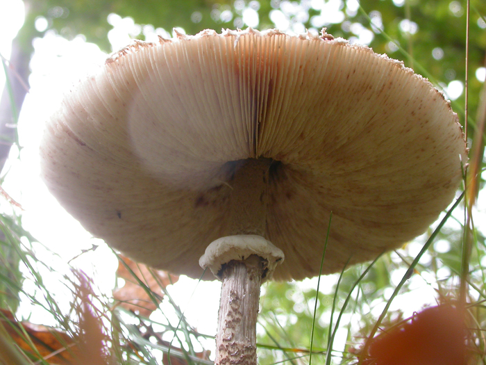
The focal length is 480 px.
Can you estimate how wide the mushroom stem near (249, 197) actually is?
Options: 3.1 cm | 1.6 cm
1.6 cm
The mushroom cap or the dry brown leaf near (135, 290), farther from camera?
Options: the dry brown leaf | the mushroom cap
the dry brown leaf
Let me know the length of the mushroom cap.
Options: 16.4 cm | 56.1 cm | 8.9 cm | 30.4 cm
16.4 cm
